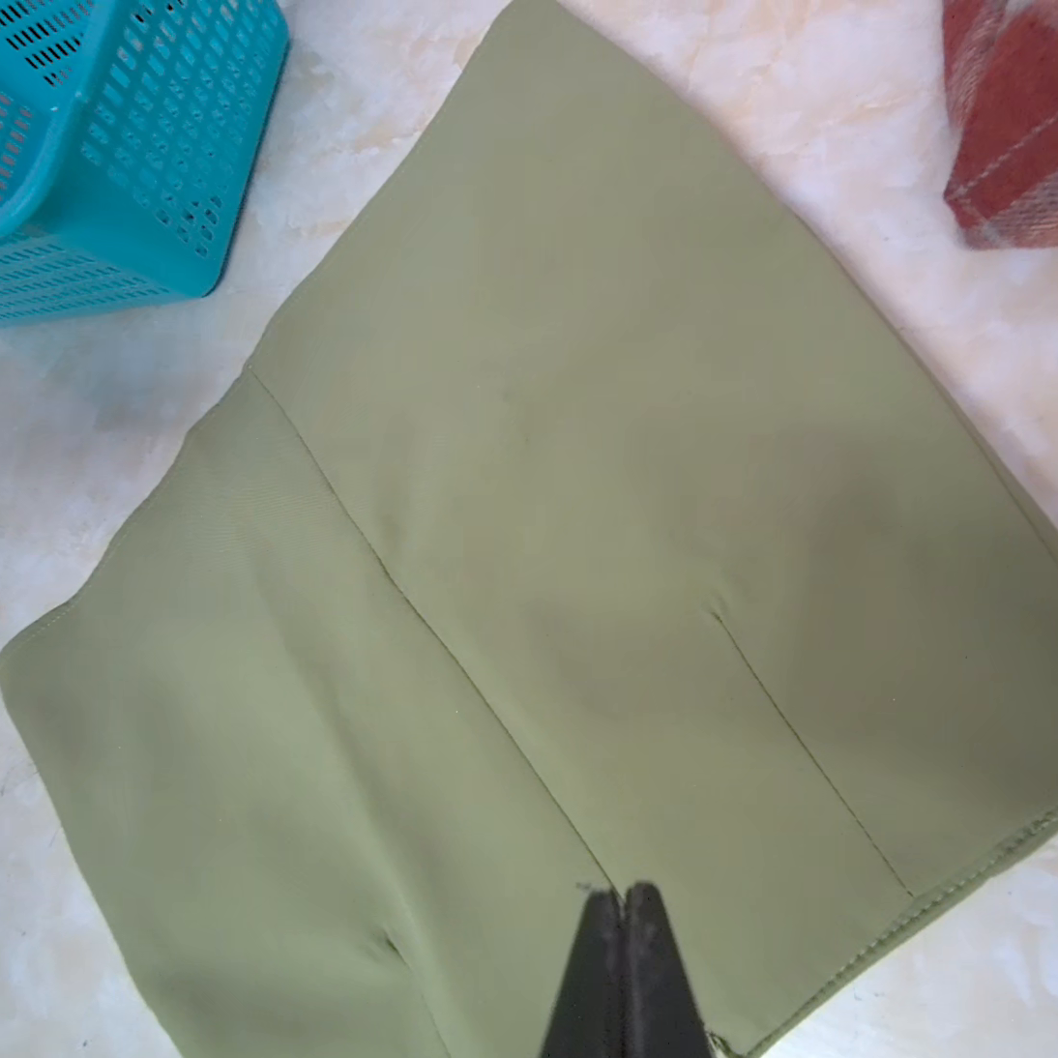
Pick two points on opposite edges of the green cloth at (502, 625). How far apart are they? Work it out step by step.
True span: about 42.4 cm
Endpoints: (105, 915), (897, 338)
Apparent span = sqrt((897 - 105)^2 + (915 - 338)^2) = 980 px
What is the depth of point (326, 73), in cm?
40.9
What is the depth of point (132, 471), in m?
0.39
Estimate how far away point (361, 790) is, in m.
0.27
